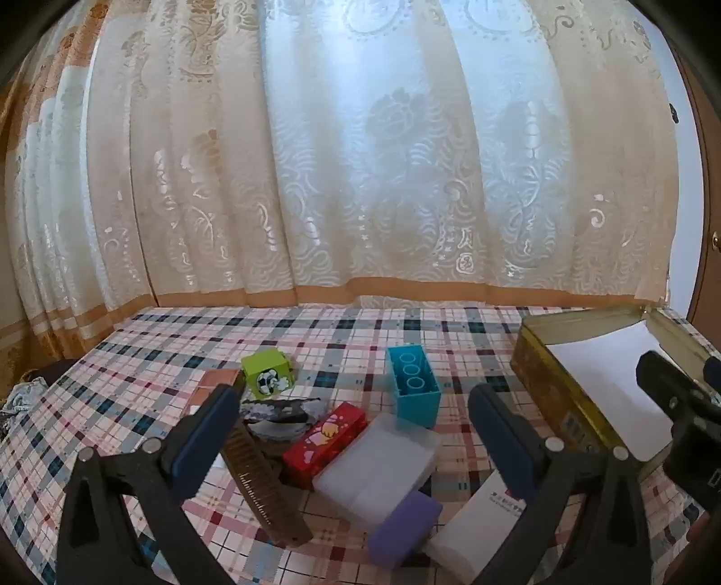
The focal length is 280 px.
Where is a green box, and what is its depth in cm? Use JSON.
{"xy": [269, 374], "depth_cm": 23.3}
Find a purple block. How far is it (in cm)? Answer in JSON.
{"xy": [411, 520], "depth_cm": 9.8}
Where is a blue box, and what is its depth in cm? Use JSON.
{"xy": [414, 386], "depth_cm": 19.8}
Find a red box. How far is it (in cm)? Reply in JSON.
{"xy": [309, 456], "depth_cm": 14.7}
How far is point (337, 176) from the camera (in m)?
0.338
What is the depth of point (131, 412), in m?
0.204
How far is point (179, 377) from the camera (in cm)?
26.4
